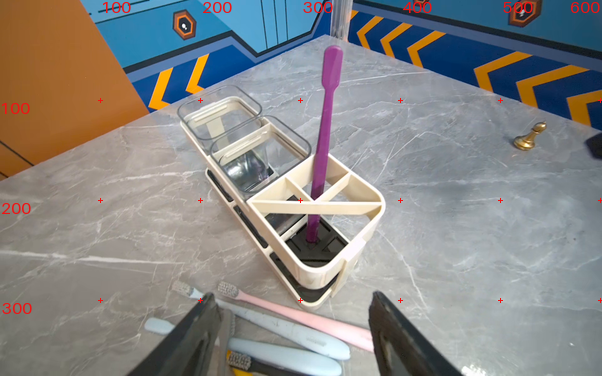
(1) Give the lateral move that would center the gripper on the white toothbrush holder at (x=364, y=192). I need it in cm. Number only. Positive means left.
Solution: -5.3
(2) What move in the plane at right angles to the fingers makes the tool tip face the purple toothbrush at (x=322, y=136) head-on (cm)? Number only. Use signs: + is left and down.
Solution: (-2.2, -4.4)
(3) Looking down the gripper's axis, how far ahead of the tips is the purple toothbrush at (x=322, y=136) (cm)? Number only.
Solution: 10.3
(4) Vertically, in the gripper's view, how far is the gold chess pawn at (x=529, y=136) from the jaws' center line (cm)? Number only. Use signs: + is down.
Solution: -0.3
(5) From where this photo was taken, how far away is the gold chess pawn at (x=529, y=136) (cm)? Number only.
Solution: 32.3
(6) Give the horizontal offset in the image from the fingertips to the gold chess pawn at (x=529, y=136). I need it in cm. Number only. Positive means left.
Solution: -36.0
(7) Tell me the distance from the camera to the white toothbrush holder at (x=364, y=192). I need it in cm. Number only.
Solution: 16.1
